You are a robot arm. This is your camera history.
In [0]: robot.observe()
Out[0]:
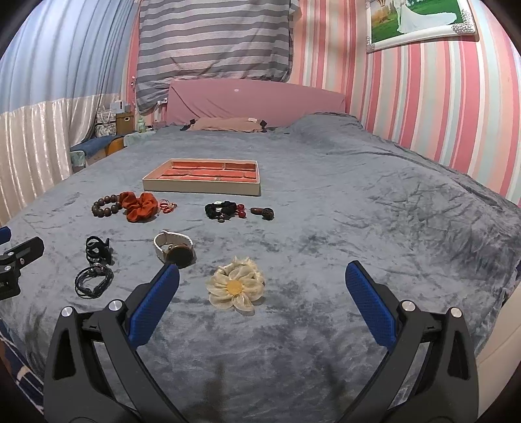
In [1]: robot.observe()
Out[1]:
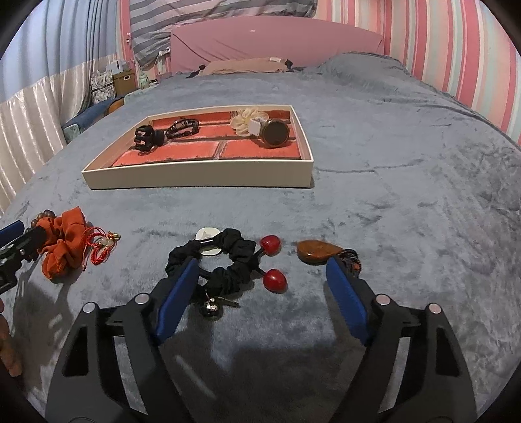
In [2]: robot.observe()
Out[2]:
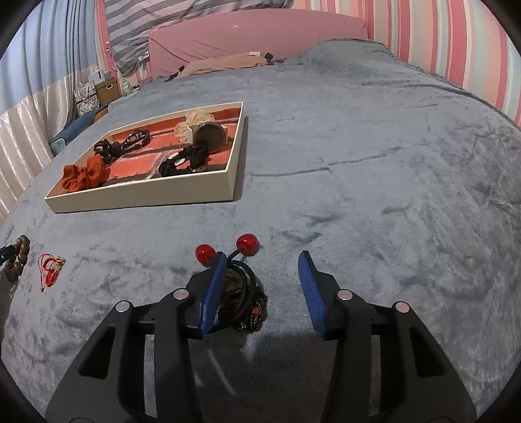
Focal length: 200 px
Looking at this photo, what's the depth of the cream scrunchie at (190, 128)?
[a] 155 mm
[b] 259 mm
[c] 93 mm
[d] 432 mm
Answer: b
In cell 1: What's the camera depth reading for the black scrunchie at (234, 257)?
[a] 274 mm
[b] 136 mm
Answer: b
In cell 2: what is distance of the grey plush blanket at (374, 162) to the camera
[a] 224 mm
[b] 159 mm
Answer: a
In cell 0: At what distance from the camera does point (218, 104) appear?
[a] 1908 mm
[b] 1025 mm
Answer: a
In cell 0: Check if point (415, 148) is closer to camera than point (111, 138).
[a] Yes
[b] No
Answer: a
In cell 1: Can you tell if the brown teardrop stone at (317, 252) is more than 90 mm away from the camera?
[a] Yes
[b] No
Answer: a
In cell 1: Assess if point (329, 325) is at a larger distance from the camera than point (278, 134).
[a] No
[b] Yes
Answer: a
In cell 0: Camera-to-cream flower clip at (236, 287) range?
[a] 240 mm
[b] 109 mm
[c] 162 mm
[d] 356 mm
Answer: a
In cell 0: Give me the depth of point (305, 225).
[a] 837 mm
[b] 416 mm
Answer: b
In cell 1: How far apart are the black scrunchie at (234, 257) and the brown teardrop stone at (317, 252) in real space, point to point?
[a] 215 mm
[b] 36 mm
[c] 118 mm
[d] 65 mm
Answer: d
